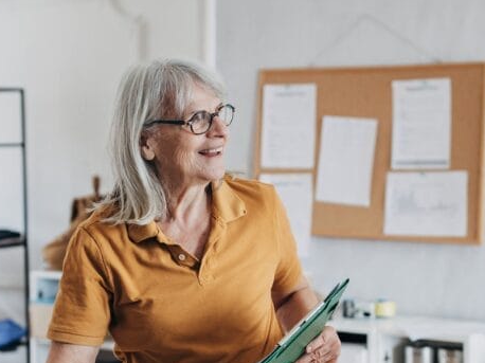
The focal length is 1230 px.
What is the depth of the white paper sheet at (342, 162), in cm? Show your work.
Endpoints: (350, 117), (341, 205)
True size ≈ 33.9 cm
Apparent size = √((350 - 341)² + (205 - 117)²) = 88 px
Distance = focal length · true size / apparent size = 1230 · 33.9 / 88 = 473.8 cm
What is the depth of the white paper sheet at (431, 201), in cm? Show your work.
Endpoints: (384, 204), (468, 204)
True size ≈ 31.1 cm
Apparent size = 468 - 384 = 84 px
Distance = focal length · true size / apparent size = 1230 · 31.1 / 84 = 455.4 cm
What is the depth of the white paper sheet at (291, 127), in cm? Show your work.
Endpoints: (289, 83), (287, 170)
True size ≈ 34.2 cm
Apparent size = √((289 - 287)² + (170 - 83)²) = 87 px
Distance = focal length · true size / apparent size = 1230 · 34.2 / 87 = 483.5 cm
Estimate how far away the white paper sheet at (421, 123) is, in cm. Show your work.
Endpoints: (422, 78), (421, 169)
True size ≈ 33.3 cm
Apparent size = √((422 - 421)² + (169 - 78)²) = 91 px
Distance = focal length · true size / apparent size = 1230 · 33.3 / 91 = 450.1 cm
